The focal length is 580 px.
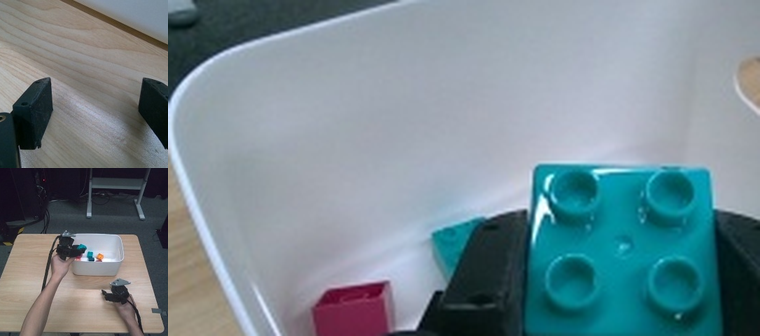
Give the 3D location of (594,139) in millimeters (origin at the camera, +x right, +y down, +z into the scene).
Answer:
(81, -18, 349)

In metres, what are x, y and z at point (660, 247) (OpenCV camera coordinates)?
(0.033, 0.013, 0.091)

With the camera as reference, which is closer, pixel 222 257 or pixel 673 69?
pixel 222 257

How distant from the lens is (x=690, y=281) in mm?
86

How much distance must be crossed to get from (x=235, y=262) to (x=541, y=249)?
0.108 metres

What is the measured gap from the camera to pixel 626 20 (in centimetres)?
29.1

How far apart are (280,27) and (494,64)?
1.316 meters

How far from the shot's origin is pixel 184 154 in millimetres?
175

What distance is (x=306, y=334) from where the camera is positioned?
0.917ft

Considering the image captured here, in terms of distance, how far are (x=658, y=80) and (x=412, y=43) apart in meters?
0.159

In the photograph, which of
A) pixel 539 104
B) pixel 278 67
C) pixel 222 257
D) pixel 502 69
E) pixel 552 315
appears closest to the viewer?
pixel 552 315

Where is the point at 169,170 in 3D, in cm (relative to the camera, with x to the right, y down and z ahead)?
(-16.2, 0.3, 35.5)

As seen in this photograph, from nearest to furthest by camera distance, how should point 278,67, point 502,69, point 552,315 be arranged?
point 552,315, point 278,67, point 502,69

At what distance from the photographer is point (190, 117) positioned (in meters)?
0.188

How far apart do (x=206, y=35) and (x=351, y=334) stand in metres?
1.334

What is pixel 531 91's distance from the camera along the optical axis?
0.291m

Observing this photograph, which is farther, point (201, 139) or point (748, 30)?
point (748, 30)

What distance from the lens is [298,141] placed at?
0.775ft

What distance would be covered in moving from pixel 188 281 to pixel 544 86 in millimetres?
205

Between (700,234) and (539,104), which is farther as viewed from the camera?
(539,104)

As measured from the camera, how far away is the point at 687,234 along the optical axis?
92mm

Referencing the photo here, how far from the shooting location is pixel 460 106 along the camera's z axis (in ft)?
0.897

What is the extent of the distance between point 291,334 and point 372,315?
3.9cm
